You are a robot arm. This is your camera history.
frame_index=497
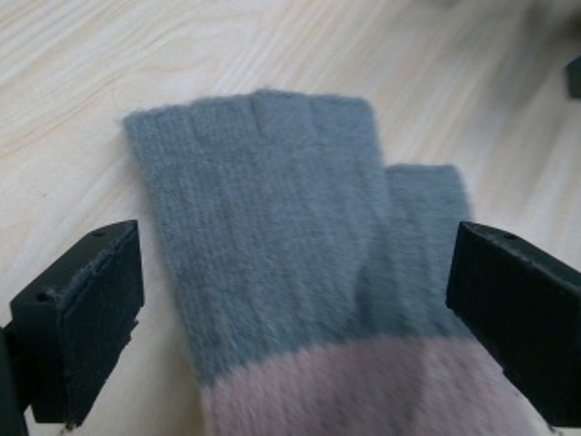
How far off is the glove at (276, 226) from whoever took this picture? approximately 0.147 meters
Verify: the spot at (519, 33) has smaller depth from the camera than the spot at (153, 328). no
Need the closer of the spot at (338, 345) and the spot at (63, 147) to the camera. the spot at (338, 345)
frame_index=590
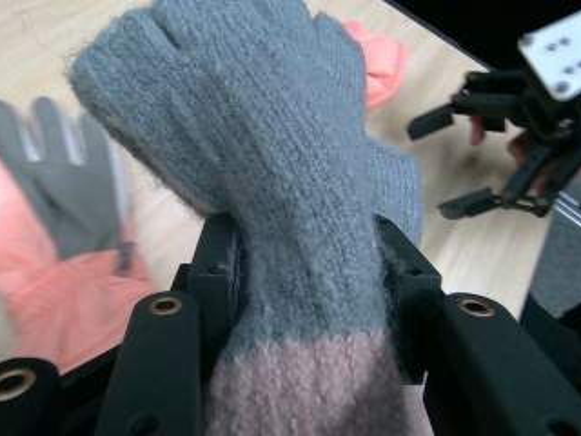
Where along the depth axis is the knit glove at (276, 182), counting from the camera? approximately 0.084 meters
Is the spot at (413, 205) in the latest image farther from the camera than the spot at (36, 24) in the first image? no
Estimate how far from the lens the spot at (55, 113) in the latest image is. approximately 0.284 meters
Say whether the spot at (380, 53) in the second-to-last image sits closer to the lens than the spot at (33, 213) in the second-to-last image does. no
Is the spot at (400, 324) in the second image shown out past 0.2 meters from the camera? no
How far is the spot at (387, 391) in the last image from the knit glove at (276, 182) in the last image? approximately 0.047 meters
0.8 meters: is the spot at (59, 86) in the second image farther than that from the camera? no
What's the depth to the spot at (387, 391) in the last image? approximately 0.078 meters
